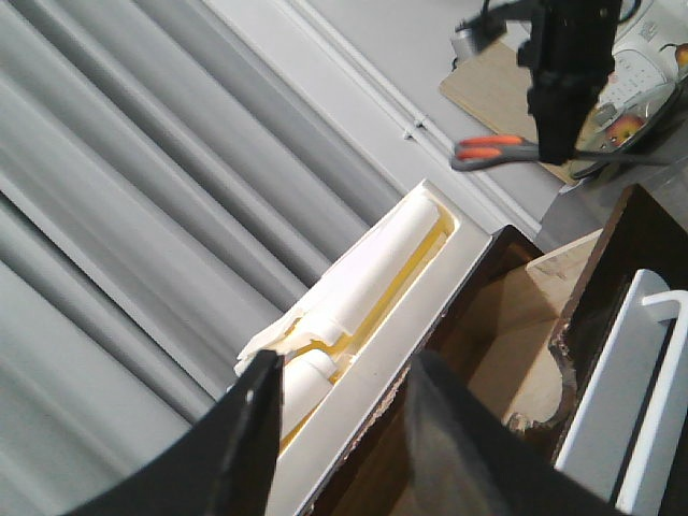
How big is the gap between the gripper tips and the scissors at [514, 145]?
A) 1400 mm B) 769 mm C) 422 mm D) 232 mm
C

